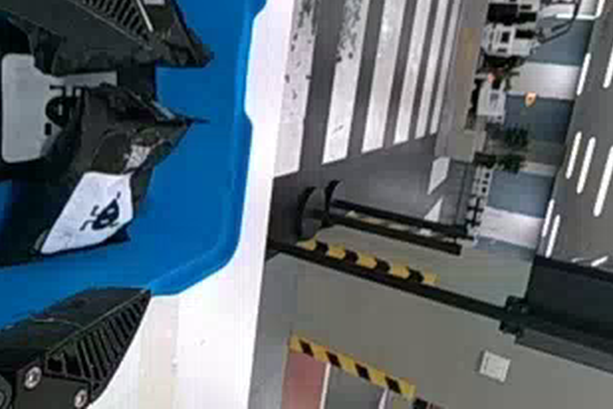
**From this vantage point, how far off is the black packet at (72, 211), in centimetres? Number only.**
23.8

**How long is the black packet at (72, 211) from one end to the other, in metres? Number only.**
0.110

